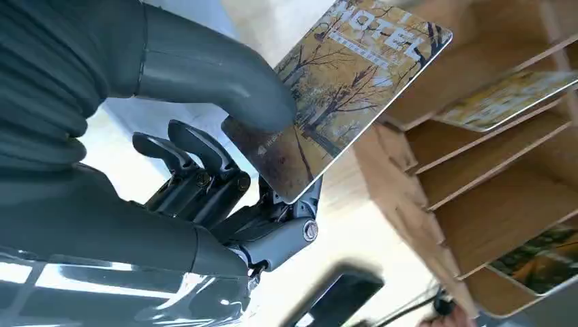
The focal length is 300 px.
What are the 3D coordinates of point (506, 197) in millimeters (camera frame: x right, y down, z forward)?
(158, 23, 212)

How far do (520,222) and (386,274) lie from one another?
21.6cm

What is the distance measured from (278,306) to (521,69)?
322 mm

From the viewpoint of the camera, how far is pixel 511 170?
0.227 metres

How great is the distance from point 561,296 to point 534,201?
175 millimetres

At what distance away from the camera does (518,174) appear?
0.728ft

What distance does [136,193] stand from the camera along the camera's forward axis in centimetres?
23.3

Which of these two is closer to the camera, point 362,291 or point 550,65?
point 550,65

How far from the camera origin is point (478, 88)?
16.2 centimetres

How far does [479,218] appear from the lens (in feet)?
0.685

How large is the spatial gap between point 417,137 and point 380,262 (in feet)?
0.738

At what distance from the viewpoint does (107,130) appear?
203mm

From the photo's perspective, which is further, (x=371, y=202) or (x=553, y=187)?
(x=371, y=202)

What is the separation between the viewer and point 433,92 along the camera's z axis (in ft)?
0.577

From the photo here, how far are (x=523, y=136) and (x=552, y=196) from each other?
0.177ft

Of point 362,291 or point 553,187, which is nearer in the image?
point 553,187

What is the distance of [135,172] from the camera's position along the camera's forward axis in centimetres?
22.4

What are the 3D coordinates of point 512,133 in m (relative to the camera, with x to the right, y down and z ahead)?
(0.142, -0.021, 0.185)

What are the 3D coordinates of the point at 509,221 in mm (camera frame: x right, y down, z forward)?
(149, 38, 198)

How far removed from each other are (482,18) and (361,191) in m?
0.171

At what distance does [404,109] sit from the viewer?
17.3 centimetres
